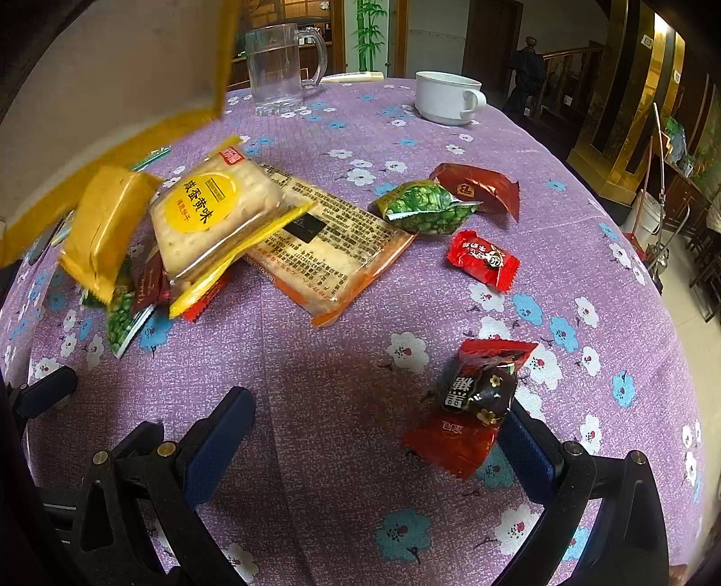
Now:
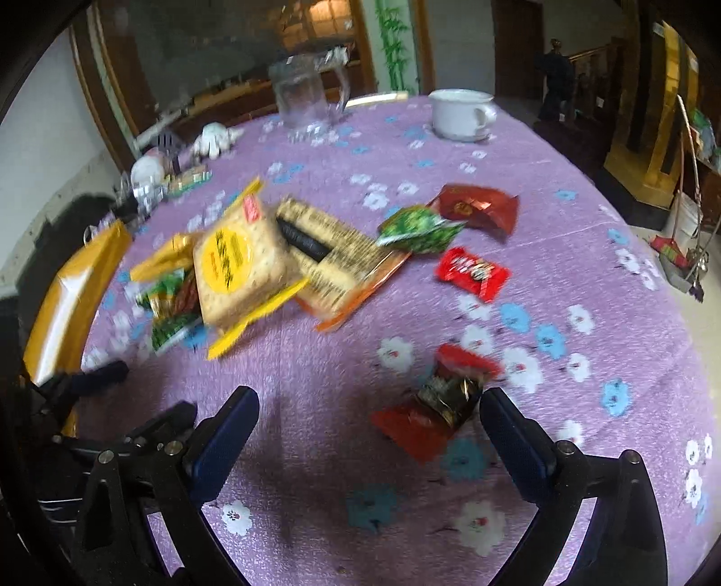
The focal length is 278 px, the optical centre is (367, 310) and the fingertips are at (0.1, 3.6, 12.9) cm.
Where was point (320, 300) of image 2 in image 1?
[315, 287]
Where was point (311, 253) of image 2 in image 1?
[297, 231]
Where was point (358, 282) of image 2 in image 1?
[363, 265]
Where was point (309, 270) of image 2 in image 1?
[298, 250]
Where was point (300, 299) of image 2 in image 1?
[286, 286]
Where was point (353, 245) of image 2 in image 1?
[350, 222]
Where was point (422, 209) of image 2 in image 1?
[430, 186]
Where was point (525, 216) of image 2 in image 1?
[521, 204]
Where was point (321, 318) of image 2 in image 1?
[316, 309]
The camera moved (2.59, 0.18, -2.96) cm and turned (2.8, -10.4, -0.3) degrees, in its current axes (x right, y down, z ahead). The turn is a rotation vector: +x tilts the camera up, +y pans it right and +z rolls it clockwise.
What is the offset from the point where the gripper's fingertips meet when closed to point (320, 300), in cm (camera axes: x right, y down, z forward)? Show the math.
Match in image 1: (315, 287)
Lens distortion: small
Corrected for the turn = (315, 287) rotated by (-2.8, 10.4, 0.3) degrees = (366, 301)
Shift in x = 366 - 320 = 46 px
Pixels from centre = 366 - 367 = -1 px
Depth = (focal length * move right - pixels from centre * move ahead) / shift = (278 * 2.59 - (-1) * (-2.96)) / 46 = (720.02 - 2.96) / 46 = 717.06 / 46 = 15.6 cm
Right of the camera = (x - centre x) * depth / focal length = (320 - 367) * 15.6 / 278 = -2.6 cm
Down from the camera = (y - centre y) * depth / focal length = (300 - 310) * 15.6 / 278 = -0.6 cm
From the fingertips = (right, down, depth) - fingertips = (-2.6, -0.6, 15.6) - (0.1, 3.6, 12.9) = (-2.7, -4.2, 2.7) cm
Would closing now pinch that exact spot? no
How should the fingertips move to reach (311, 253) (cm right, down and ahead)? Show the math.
Match in image 1: (297, 231)
Lens distortion: small
Corrected for the turn = (297, 231) rotated by (-2.8, 10.4, 0.3) degrees = (350, 247)
Shift in x = 350 - 311 = 39 px
Pixels from centre = 350 - 367 = -17 px
Depth = (focal length * move right - pixels from centre * move ahead) / shift = (278 * 2.59 - (-17) * (-2.96)) / 39 = (720.02 - 50.32) / 39 = 669.7 / 39 = 17.2 cm
Right of the camera: about -3.6 cm
Down from the camera: about -3.6 cm
From the fingertips = (right, down, depth) - fingertips = (-3.6, -3.6, 17.2) - (0.1, 3.6, 12.9) = (-3.7, -7.2, 4.3) cm
Would closing now pinch that exact spot? no
